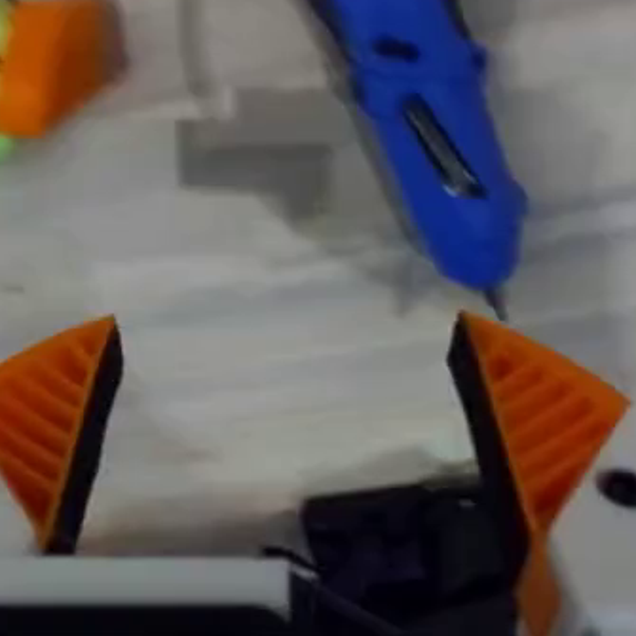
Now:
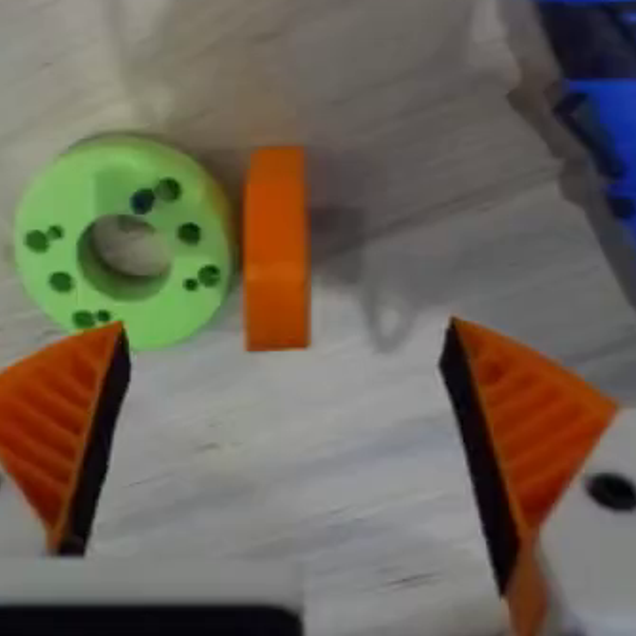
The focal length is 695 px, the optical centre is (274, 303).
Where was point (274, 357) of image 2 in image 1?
[70, 205]
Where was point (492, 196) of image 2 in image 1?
[269, 78]
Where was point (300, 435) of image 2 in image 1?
[92, 288]
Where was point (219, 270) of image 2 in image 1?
hidden
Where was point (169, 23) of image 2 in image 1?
out of view
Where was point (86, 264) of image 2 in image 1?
out of view
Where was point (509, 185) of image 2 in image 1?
[284, 69]
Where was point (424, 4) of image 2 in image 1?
out of view
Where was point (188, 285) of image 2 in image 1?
out of view
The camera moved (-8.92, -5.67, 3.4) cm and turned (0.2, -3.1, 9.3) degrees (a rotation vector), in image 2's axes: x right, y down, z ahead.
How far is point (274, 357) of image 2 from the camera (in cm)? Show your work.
Match in image 1: (70, 205)
Lens distortion: small
With the camera's turn undone = (70, 205) rotated by (-0.2, 3.1, -9.3) degrees = (97, 240)
Parallax in x = 97 - 274 = -177 px
Pixels from centre = 97 - 274 = -177 px
Depth = (focal length * move right - pixels from centre * move ahead) / parallax = (695 * (-8.92) - (-177) * 3.4) / (-177) = (-6199.4 - (-601.8)) / (-177) = -5597.6 / (-177) = 31.6 cm
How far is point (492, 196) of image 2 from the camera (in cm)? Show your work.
Match in image 1: (269, 78)
Lens distortion: small
With the camera's turn undone = (269, 78) rotated by (-0.2, 3.1, -9.3) degrees = (270, 81)
Parallax in x = 270 - 492 = -222 px
Pixels from centre = 270 - 274 = -4 px
Depth = (focal length * move right - pixels from centre * move ahead) / parallax = (695 * (-8.92) - (-4) * 3.4) / (-222) = (-6199.4 - (-13.6)) / (-222) = -6185.8 / (-222) = 27.9 cm
